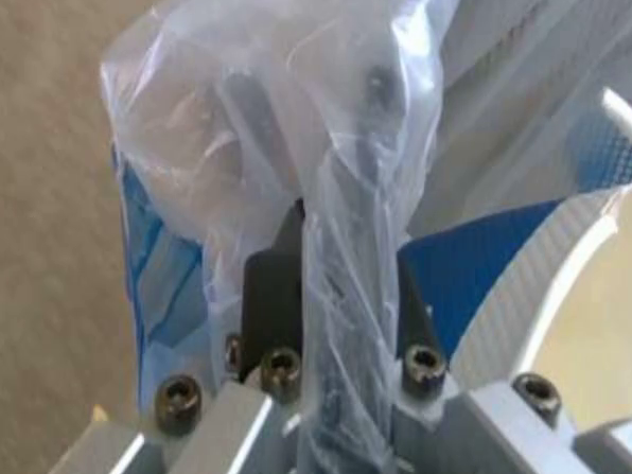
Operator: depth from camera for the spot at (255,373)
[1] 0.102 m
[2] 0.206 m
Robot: 1
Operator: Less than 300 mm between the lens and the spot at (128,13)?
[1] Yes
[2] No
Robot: 2
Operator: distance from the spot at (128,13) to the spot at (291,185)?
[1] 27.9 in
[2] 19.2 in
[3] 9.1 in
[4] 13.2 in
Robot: 2
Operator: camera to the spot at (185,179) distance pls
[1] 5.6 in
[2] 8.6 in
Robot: 1
